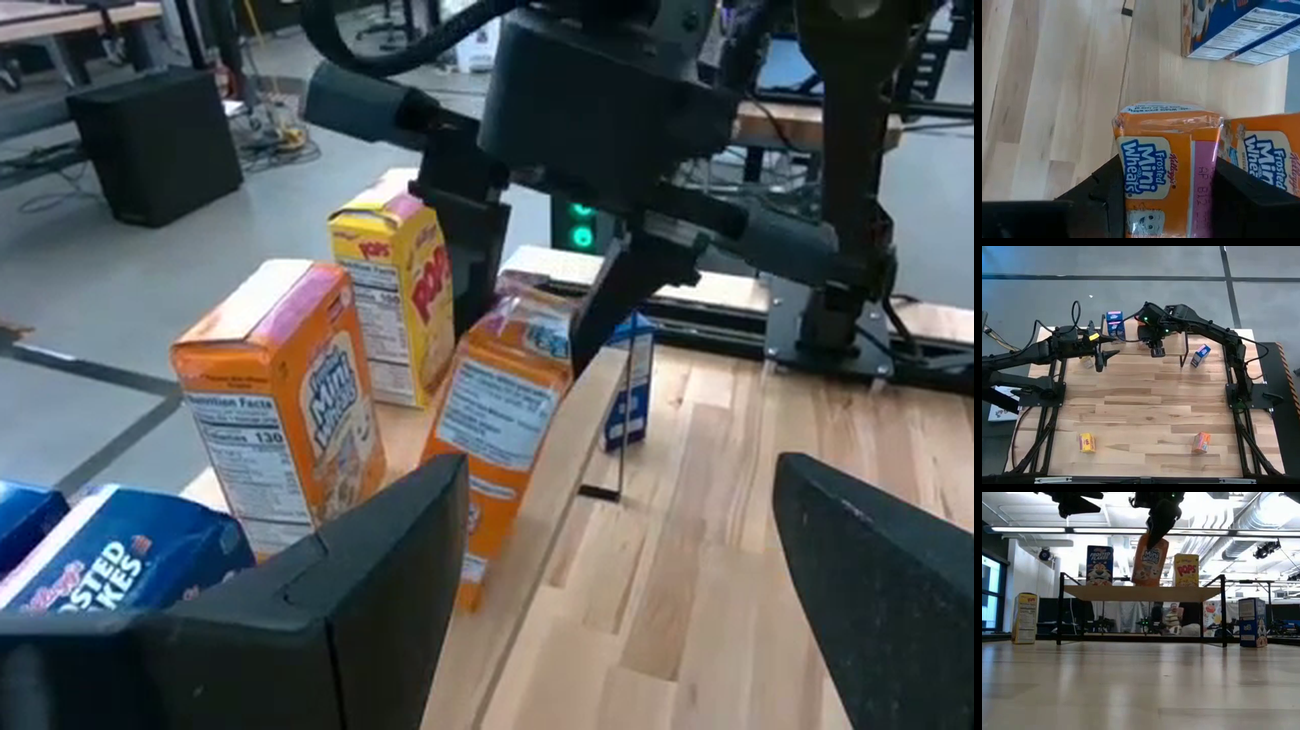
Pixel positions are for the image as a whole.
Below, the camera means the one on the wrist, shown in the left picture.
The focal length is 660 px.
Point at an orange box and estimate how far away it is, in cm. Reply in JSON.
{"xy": [283, 414], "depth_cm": 25.2}
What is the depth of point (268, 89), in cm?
443.4
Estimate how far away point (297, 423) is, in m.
0.26
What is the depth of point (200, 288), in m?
2.53
